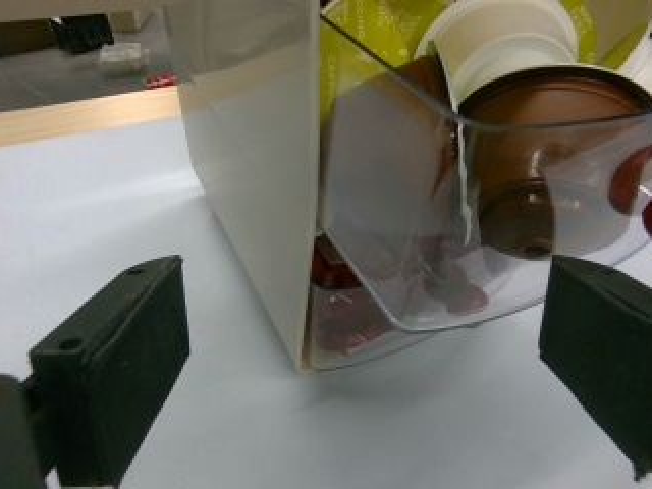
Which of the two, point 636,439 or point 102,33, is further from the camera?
point 102,33

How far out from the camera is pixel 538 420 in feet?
0.667

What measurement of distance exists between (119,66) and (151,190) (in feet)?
5.831

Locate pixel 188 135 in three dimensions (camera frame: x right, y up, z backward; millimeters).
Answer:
(-79, 63, -255)

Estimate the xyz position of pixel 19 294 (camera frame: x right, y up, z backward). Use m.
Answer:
(-0.163, -0.027, -0.234)

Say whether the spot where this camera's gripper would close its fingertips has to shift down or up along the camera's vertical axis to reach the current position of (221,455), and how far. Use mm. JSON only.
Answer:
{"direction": "down", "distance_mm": 81}

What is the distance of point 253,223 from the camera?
18.5cm

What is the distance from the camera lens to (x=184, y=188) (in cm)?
30.1

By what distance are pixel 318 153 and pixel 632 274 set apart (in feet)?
0.820

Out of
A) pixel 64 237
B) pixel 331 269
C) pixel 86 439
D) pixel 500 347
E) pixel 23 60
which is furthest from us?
pixel 23 60

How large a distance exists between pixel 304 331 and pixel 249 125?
0.079 m

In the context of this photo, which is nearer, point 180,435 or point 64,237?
point 180,435

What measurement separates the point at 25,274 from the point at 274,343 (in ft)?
0.479

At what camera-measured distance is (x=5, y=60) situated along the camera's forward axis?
179.8 cm

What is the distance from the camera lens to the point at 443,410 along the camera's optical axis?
0.669 feet

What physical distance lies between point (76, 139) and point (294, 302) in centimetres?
26.3

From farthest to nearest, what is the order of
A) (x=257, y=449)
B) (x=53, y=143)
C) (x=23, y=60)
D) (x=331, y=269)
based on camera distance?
(x=23, y=60), (x=53, y=143), (x=257, y=449), (x=331, y=269)

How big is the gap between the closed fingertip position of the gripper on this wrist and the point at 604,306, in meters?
0.054

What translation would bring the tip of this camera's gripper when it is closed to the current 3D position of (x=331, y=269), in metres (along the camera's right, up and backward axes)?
(-0.008, -0.001, -0.036)

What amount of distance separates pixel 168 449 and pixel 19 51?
224.3 centimetres

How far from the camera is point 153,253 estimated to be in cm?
25.9

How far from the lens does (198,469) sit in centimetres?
18.1

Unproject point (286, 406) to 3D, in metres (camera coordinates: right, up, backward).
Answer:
(-0.018, -0.074, -0.201)

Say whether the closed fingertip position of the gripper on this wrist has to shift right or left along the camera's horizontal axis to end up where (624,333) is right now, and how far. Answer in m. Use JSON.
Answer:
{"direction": "right", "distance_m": 0.039}

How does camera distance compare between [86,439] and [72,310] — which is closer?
[86,439]

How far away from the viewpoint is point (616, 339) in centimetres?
7.3

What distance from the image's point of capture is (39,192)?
291mm
